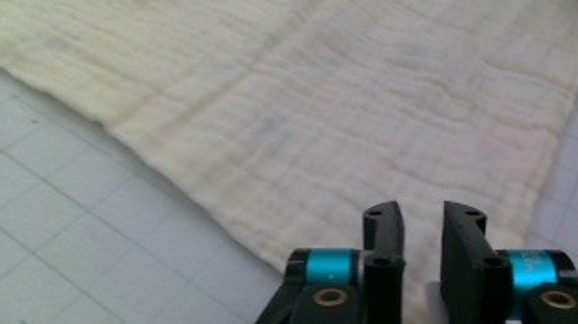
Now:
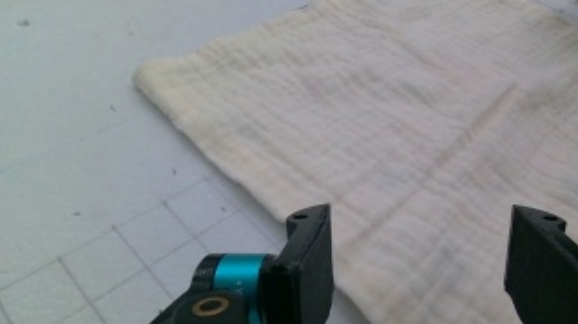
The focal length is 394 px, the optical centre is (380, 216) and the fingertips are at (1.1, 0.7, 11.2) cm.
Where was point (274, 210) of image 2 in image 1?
[84, 110]
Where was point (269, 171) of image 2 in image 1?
[80, 76]
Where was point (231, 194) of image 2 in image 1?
[44, 107]
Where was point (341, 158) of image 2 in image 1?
[166, 56]
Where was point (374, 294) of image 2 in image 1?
[185, 164]
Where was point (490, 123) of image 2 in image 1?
[324, 3]
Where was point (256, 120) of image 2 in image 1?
[67, 31]
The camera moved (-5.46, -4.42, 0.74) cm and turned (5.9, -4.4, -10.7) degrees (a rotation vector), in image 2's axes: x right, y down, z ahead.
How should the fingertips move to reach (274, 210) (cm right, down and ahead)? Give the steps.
Same point in image 1: (84, 110)
Lens distortion: small
Corrected for the turn = (84, 110) rotated by (-5.9, 4.4, 10.7) degrees = (155, 110)
Parallax in x = 155 - 274 = -119 px
Pixels from centre = 155 - 380 = -225 px
Depth = (focal length · move right - pixels from centre · move ahead) / parallax = (394 · (-5.46) - (-225) · 0.74) / (-119) = (-2151.24 - (-166.5)) / (-119) = -1984.74 / (-119) = 16.7 cm
Right of the camera = (x - centre x) · depth / focal length = (274 - 380) · 16.7 / 394 = -4.5 cm
Down from the camera = (y - centre y) · depth / focal length = (210 - 216) · 16.7 / 394 = -0.3 cm
From the fingertips = (right, down, depth) - fingertips = (-4.5, -0.3, 16.7) - (1.1, 0.7, 11.2) = (-5.6, -1.0, 5.5) cm
If I closed now, would that point be between the fingertips? no
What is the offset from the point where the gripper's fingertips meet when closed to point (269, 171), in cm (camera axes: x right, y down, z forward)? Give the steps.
Same point in image 1: (80, 76)
Lens distortion: small
Corrected for the turn = (80, 76) rotated by (-5.9, 4.4, 10.7) degrees = (159, 80)
Parallax in x = 159 - 269 = -110 px
Pixels from centre = 159 - 380 = -221 px
Depth = (focal length · move right - pixels from centre · move ahead) / parallax = (394 · (-5.46) - (-221) · 0.74) / (-110) = (-2151.24 - (-163.54)) / (-110) = -1987.7 / (-110) = 18.1 cm
Right of the camera = (x - centre x) · depth / focal length = (269 - 380) · 18.1 / 394 = -5.1 cm
Down from the camera = (y - centre y) · depth / focal length = (171 - 216) · 18.1 / 394 = -2.1 cm
From the fingertips = (right, down, depth) - fingertips = (-5.1, -2.1, 18.1) - (1.1, 0.7, 11.2) = (-6.2, -2.8, 6.9) cm
If I closed now, would that point be between the fingertips? no
